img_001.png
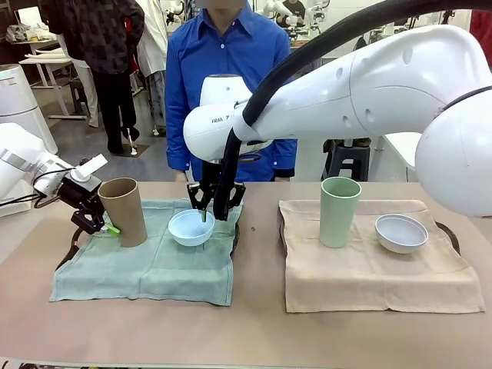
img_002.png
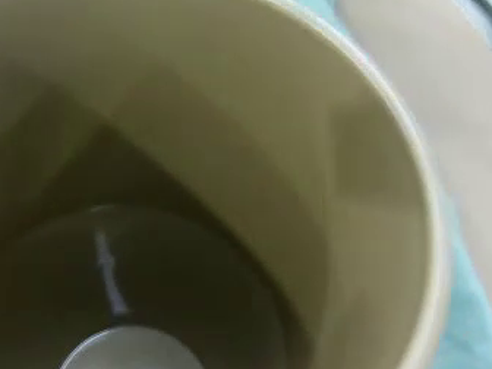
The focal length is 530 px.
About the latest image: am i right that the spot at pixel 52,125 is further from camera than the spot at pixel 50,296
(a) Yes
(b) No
b
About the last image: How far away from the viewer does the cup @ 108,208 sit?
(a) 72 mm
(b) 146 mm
b
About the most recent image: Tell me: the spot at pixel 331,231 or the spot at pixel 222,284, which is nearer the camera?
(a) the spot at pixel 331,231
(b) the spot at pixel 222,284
a
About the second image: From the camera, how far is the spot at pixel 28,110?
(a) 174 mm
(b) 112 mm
b
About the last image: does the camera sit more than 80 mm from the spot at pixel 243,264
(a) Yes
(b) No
a
